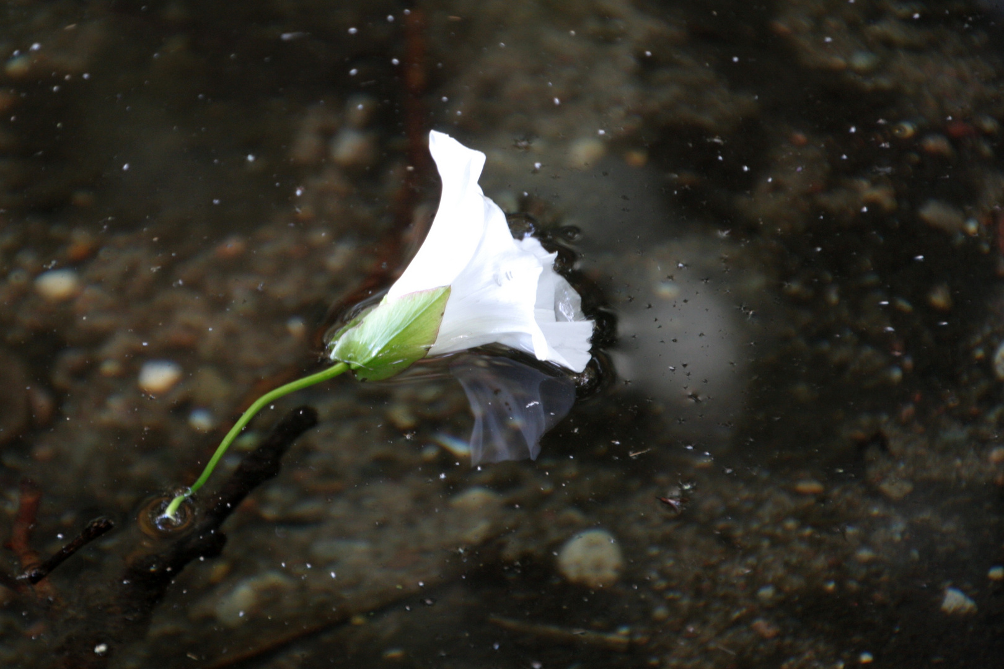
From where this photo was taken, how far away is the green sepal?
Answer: 0.187 m
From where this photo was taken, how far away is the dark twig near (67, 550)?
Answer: 0.213 m
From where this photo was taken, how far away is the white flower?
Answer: 0.189 m
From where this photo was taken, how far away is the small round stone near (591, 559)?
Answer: 0.222 m
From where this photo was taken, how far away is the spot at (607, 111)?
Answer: 0.220 m
